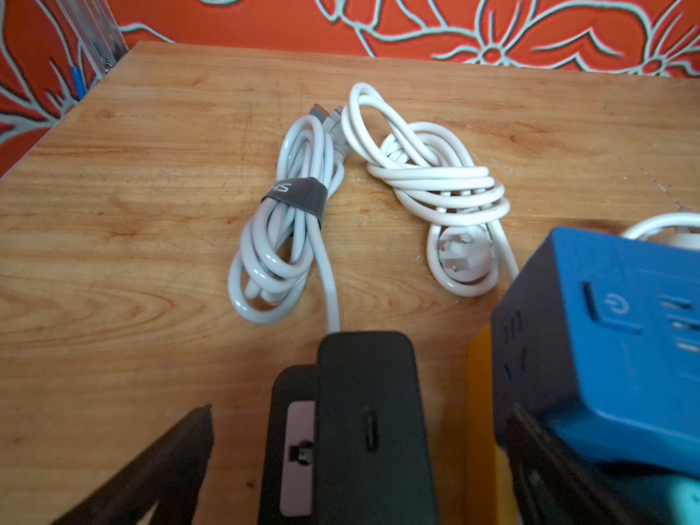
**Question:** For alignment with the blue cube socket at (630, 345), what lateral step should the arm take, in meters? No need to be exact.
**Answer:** 0.07 meters right.

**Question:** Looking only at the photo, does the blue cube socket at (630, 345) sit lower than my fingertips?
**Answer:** No.

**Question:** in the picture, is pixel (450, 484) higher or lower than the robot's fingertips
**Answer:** Lower.

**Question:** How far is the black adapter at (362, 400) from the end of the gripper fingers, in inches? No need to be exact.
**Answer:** 1 inch.

